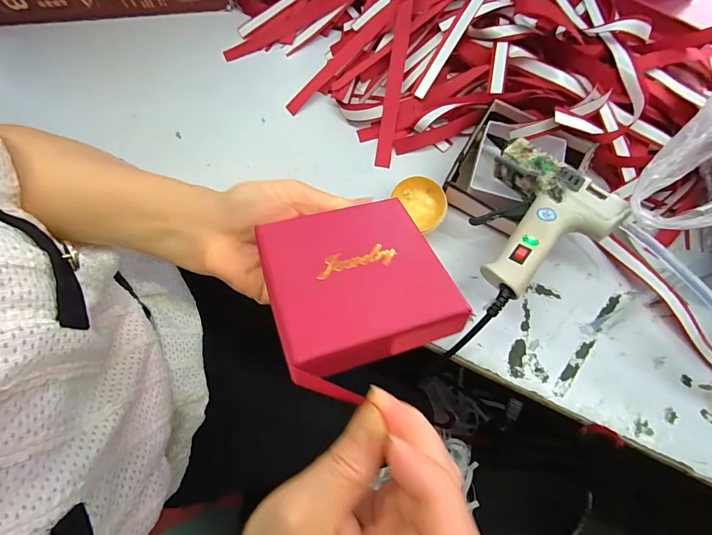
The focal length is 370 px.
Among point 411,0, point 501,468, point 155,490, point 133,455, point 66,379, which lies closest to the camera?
point 66,379

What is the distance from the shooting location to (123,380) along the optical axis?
0.247 m

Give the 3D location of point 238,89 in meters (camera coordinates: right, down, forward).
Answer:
(-0.131, -0.200, 0.413)

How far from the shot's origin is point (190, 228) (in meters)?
0.232

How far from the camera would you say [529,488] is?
623mm

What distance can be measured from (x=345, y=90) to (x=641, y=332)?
14.23 inches

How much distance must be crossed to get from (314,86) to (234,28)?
132 millimetres

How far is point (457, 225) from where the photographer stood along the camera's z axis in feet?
1.153

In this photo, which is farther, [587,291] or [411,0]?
[411,0]

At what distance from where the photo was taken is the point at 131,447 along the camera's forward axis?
0.241 metres

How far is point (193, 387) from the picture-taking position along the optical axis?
332 mm

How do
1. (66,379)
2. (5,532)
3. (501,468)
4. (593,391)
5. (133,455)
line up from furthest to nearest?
(501,468)
(593,391)
(133,455)
(66,379)
(5,532)

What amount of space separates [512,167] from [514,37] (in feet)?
0.471

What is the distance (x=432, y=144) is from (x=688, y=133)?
19.9cm

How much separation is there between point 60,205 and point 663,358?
0.475 meters

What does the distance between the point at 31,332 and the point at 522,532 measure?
0.707 m

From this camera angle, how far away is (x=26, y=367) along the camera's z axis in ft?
0.549

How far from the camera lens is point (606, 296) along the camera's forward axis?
0.330 m

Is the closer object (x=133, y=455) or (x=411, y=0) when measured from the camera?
(x=133, y=455)

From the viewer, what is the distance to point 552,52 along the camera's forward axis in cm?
36.4

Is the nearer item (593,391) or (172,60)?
(593,391)

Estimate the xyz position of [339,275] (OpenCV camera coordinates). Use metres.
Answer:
(-0.008, 0.004, 0.188)

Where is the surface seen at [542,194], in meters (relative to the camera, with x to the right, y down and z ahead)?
(0.151, -0.059, 0.300)
